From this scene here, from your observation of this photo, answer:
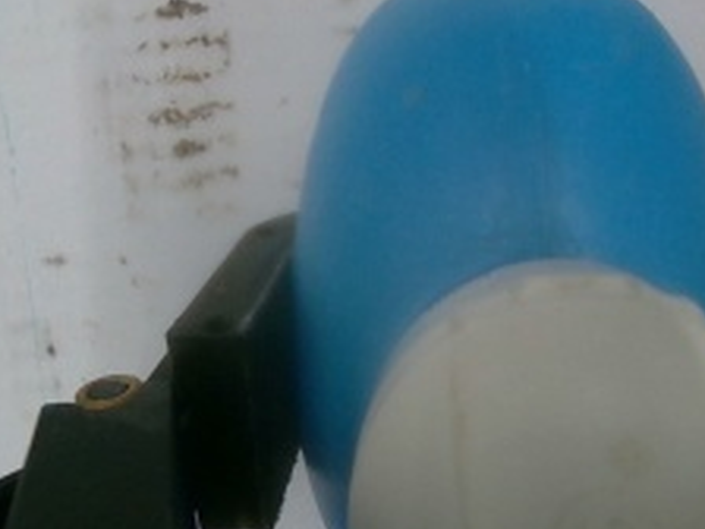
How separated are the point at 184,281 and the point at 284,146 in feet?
0.191

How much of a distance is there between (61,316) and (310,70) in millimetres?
121

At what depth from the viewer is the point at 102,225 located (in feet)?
0.799

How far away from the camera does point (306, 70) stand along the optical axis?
0.743 ft

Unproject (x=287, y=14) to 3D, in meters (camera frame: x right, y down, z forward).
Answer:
(-0.021, -0.082, 0.224)

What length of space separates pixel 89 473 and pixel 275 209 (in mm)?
174

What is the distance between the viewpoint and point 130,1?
229 millimetres

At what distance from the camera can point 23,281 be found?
250 millimetres

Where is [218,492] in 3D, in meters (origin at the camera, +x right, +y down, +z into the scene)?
(-0.015, 0.026, 0.080)

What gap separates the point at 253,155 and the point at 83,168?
0.189 ft

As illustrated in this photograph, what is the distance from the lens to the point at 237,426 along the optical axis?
77 millimetres

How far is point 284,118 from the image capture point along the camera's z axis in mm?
230

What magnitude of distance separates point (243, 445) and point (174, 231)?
17.3 cm

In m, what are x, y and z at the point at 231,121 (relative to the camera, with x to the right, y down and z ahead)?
(-0.039, -0.048, 0.232)

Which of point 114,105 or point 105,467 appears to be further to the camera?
point 114,105

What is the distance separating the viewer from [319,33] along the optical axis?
224mm

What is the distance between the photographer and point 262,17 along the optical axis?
22.5 cm

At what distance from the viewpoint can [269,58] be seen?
22.7 centimetres

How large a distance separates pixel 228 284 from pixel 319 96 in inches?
6.02

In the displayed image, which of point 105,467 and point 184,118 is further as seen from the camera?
point 184,118
